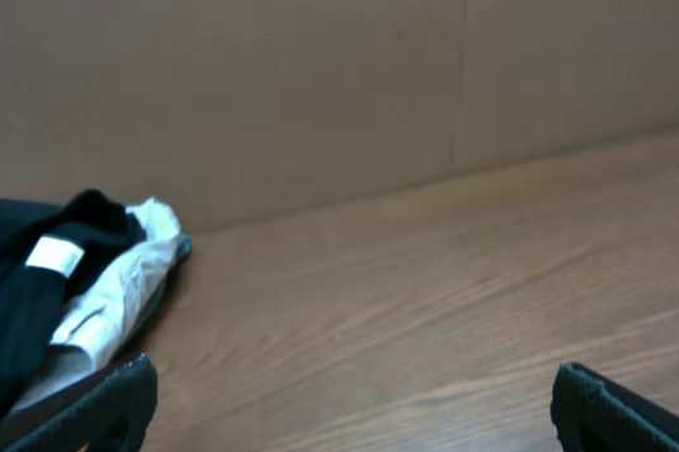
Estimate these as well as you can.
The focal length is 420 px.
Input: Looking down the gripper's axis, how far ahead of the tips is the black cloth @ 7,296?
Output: 0.184 m
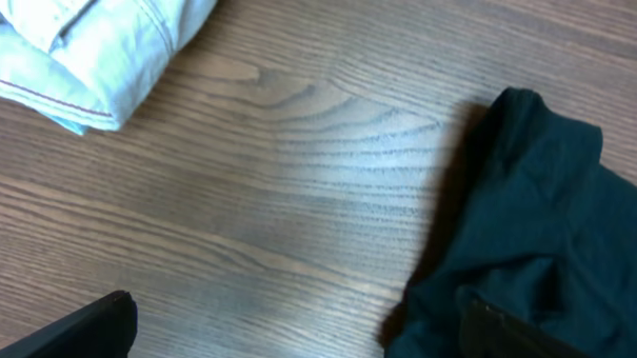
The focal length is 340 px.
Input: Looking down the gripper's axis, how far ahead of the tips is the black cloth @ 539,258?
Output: 0.116 m
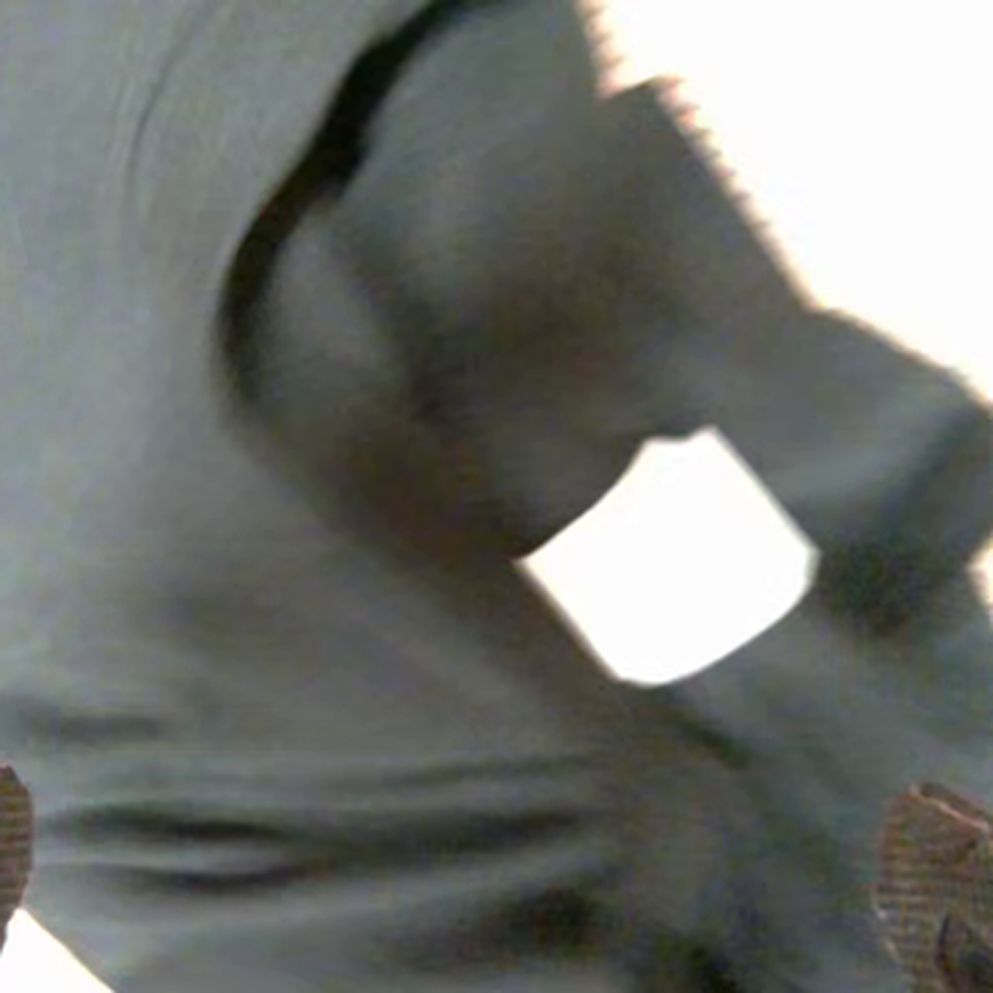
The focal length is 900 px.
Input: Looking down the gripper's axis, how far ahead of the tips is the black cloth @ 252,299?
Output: 0.108 m
